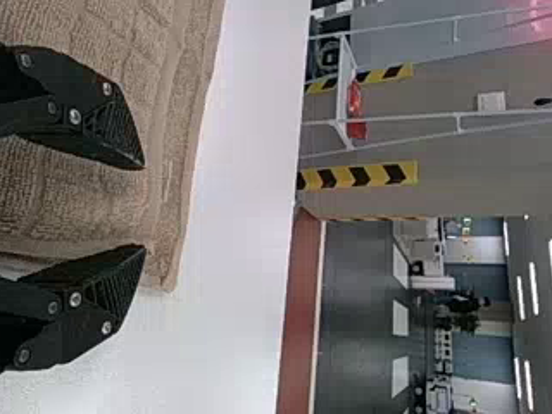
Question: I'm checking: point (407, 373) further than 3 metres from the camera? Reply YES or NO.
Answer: YES.

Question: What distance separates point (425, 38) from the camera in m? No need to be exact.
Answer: That's 2.1 metres.

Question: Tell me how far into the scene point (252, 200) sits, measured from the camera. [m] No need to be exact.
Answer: The depth is 0.4 metres.

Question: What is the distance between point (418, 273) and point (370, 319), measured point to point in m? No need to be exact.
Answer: 4.4 metres or so.

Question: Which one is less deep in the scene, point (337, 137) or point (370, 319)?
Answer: Should be point (337, 137).

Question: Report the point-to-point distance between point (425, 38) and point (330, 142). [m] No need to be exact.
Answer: Around 0.8 metres, point to point.

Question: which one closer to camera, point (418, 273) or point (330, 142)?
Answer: Point (330, 142), I think.

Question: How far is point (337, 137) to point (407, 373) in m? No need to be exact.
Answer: About 6.4 metres.

